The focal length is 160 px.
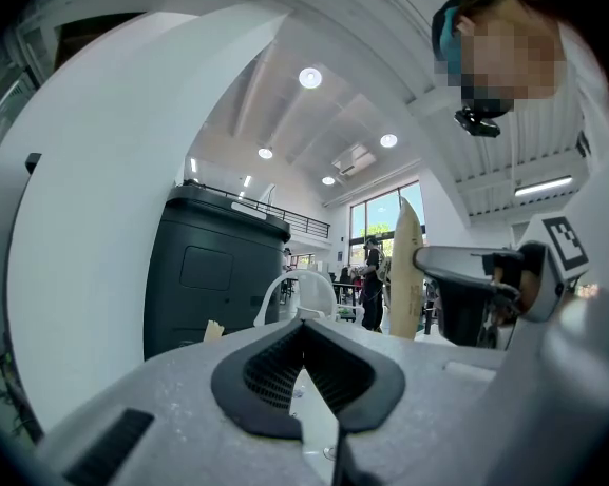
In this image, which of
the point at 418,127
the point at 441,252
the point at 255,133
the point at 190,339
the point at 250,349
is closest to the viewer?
the point at 250,349

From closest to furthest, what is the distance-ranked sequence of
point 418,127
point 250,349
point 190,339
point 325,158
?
1. point 250,349
2. point 190,339
3. point 418,127
4. point 325,158

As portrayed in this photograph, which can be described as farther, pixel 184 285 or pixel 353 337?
pixel 184 285

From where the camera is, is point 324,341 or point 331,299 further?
point 331,299

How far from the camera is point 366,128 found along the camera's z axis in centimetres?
403.2

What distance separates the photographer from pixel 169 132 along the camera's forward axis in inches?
8.98

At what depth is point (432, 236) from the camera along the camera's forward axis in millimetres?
3834

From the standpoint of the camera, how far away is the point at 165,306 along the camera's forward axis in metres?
0.352

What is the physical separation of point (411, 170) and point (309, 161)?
3.661m

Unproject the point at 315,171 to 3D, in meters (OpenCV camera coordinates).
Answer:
(0.441, -2.965, 6.221)

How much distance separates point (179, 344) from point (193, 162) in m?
6.201

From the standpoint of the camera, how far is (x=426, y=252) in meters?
0.139

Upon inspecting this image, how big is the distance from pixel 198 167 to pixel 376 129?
5.950m

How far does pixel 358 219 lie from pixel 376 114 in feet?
13.388

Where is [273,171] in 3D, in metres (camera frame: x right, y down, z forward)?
(-1.183, -2.794, 5.802)

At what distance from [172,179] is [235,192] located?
583.5cm

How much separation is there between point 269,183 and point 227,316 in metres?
6.082

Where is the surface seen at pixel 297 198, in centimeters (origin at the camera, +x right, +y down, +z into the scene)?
(-30.9, -187.2, 655.0)

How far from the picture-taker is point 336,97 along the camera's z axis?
10.897ft

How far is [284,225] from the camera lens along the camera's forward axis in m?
0.619

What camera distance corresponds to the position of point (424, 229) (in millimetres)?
4241

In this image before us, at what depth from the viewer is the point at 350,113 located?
3.698 meters

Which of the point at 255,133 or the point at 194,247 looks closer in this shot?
the point at 194,247
